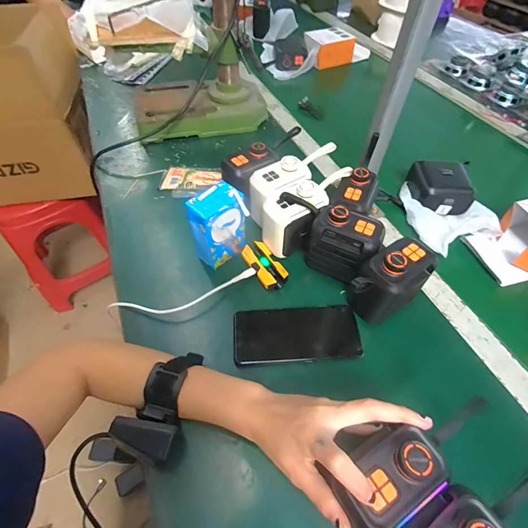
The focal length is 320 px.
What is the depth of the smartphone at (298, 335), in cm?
39.3
